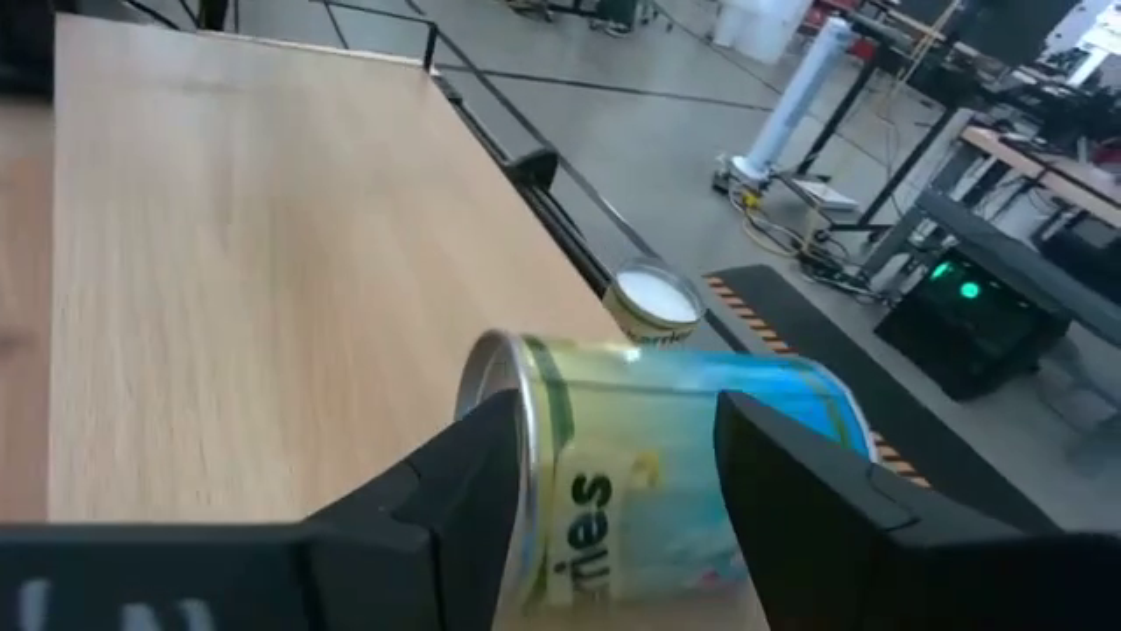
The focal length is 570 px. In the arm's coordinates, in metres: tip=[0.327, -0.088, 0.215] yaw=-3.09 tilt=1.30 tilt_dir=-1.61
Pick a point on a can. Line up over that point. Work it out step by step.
Can: at (675, 465)
Spot straight below the gripper: (610, 446)
Error right in the picture: about 0.015 m
Error up in the picture: about 0.001 m
Picture right, in the arm's axes = (cos(yaw), sin(yaw)) = (cos(-3.09), sin(-3.09)) = (-0.999, -0.052)
Picture up, in the arm's axes = (-sin(yaw), cos(yaw)) = (0.052, -0.999)
Move = error right * picture right + error up * picture up = 0.015 * (-0.999, -0.052) + 0.001 * (0.052, -0.999) = (-0.015, -0.002) m
Target = tip + move = (0.327, -0.088) + (-0.015, -0.002) = (0.312, -0.090) m
Distance to move = sqrt((-0.015)^2 + (-0.002)^2) = 0.015 m
Lined up before the move (within 0.02 m)? 0.015 < 0.02, so yes
